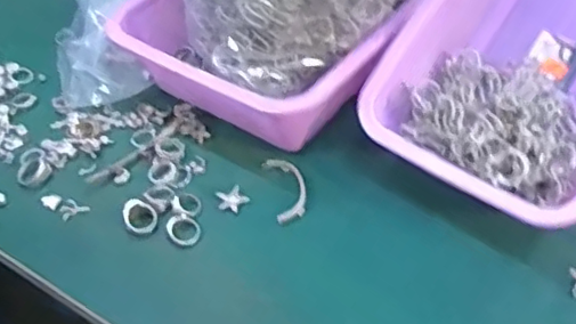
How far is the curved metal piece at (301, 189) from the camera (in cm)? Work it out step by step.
Endpoints: (278, 158), (295, 222)
Real size ≈ 5.3 cm
Size in pixels = √((295 - 278)² + (222 - 158)²) = 66 px
Focal length ≈ 650 px
Depth = focal length × real size / size in pixels = 650 × 5.3 / 66 = 52.2 cm
